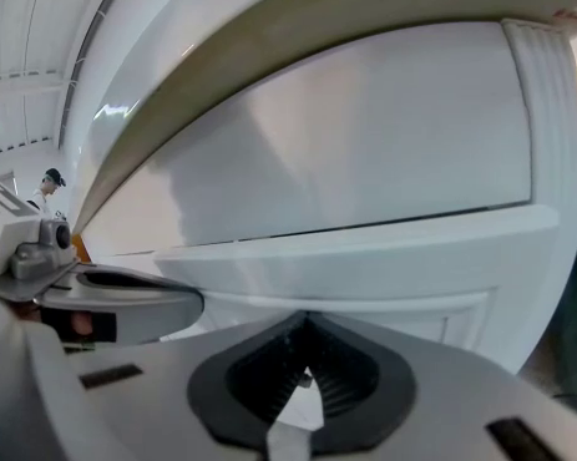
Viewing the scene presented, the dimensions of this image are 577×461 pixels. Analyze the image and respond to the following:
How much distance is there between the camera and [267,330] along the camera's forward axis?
0.09 m

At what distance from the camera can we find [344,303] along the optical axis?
10.2 cm

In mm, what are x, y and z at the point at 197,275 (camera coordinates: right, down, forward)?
(-74, 37, 147)

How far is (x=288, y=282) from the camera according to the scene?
0.369ft

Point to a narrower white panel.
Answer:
(396, 268)

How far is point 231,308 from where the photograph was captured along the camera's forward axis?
14.1 cm

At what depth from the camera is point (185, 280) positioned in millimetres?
156

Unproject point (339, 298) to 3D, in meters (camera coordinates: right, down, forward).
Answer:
(0.029, 0.040, 0.103)

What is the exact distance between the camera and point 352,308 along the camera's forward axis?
0.331 feet

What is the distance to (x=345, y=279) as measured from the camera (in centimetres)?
9.8

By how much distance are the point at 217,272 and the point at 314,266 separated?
0.247 feet

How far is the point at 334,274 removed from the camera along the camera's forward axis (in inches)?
3.90
